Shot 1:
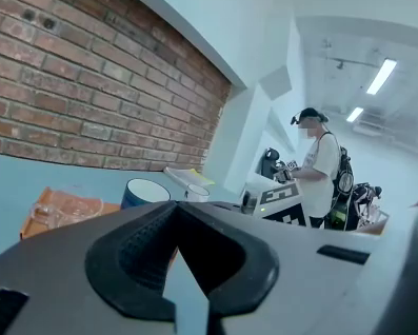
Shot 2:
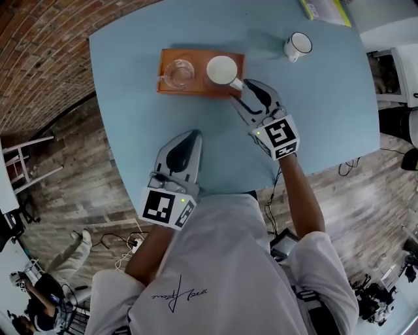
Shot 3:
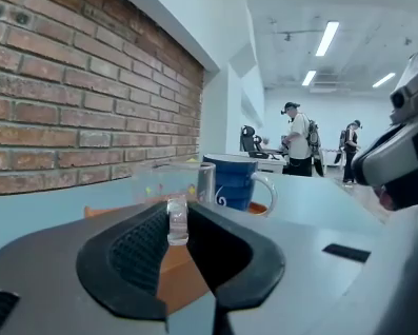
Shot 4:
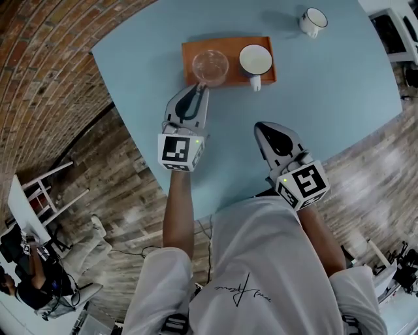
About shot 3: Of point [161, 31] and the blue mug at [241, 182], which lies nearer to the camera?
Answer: the blue mug at [241, 182]
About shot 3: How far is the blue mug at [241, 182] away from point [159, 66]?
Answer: roughly 66.9 cm
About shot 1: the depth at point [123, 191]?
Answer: roughly 50.0 cm
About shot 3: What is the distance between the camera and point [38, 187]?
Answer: roughly 27.2 cm
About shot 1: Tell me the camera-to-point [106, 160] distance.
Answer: roughly 55.3 cm
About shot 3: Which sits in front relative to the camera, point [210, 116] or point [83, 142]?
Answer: point [83, 142]
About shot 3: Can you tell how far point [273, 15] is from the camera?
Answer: roughly 183.5 cm
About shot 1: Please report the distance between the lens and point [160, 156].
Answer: roughly 78.6 cm
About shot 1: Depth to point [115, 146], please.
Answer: roughly 56.0 cm
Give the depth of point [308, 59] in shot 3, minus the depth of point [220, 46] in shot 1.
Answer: 248.1 cm
